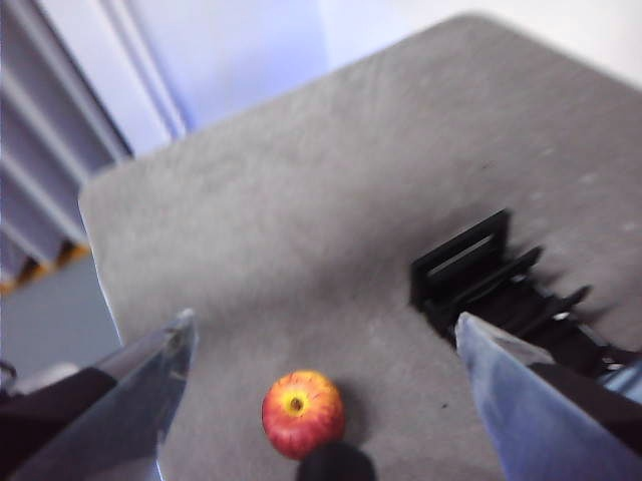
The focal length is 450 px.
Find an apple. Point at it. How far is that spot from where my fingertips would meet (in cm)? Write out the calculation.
Where the fingertips would meet: at (328, 326), depth ≈ 13.4 cm
Apple: at (302, 411), depth ≈ 37.1 cm
Forward = object depth − fingertip depth = 37.1 − 13.4 = 23.7 cm
Right of the fingertips ≈ -2.2 cm
Down from the fingertips ≈ 11.5 cm
Distance = √(forward² + right² + down²) = √(23.7² + (-2.2)² + 11.5²) = 26.4 cm
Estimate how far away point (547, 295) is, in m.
0.443
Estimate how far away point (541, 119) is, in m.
0.628
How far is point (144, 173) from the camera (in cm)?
67.9
